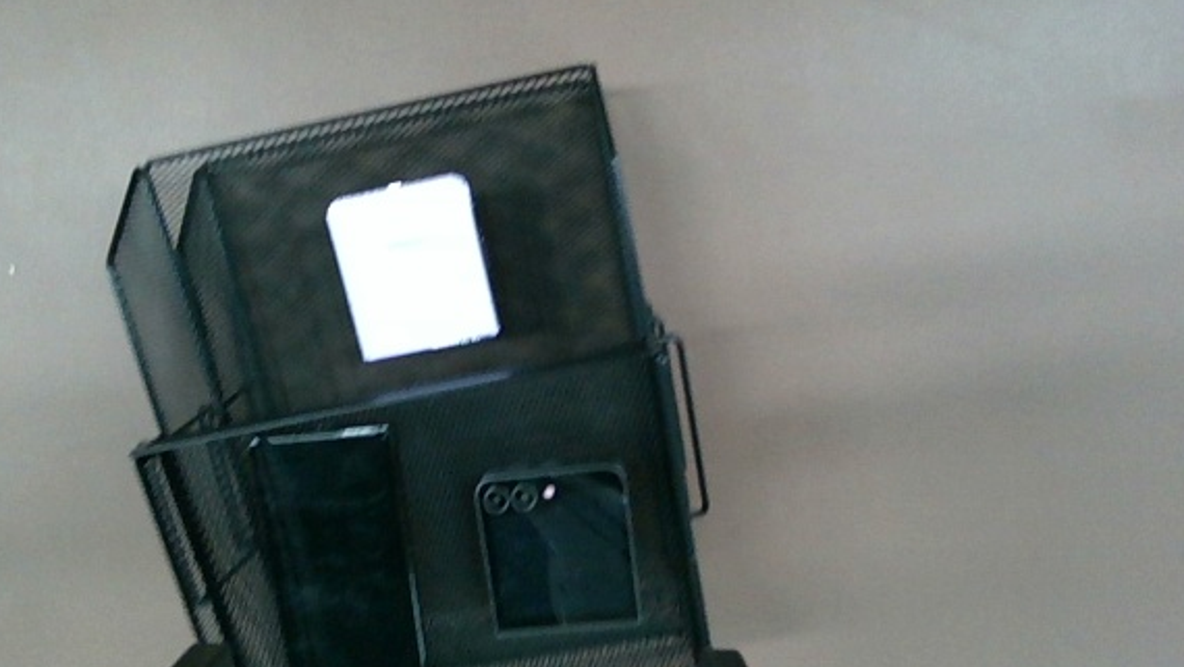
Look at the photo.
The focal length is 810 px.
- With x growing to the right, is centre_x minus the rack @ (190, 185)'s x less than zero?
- No.
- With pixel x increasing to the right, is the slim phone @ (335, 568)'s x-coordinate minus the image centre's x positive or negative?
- Negative.
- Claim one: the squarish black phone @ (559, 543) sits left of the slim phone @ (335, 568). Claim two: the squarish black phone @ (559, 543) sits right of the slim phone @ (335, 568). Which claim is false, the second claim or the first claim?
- The first claim.
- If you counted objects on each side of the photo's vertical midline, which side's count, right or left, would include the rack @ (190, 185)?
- Left.
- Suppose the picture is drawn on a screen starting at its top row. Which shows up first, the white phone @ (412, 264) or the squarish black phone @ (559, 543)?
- The white phone.
